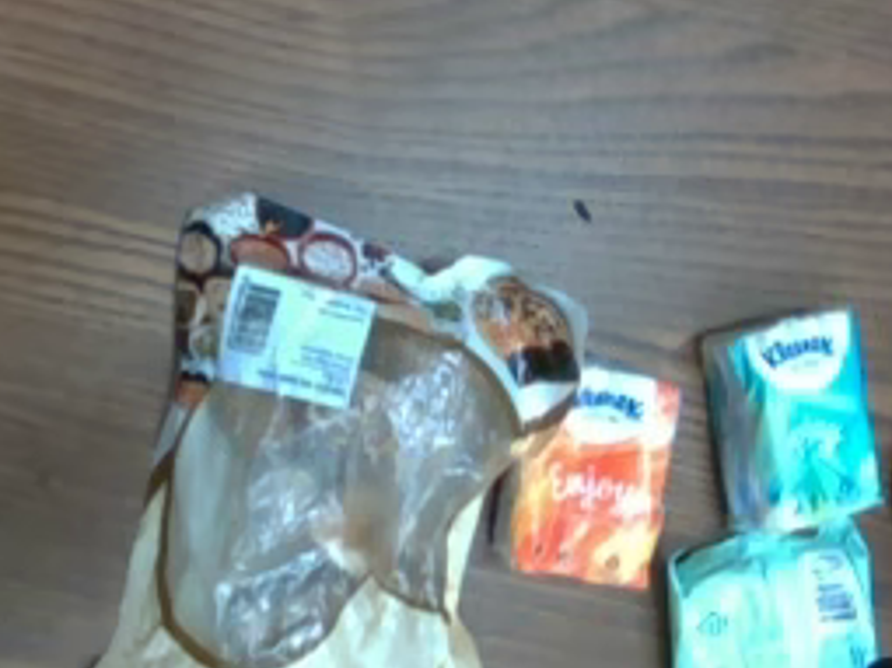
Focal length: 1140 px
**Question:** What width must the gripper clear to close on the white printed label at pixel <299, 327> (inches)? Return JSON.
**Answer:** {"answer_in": 1.9}

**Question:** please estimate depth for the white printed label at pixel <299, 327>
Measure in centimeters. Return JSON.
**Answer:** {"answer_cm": 37.8}

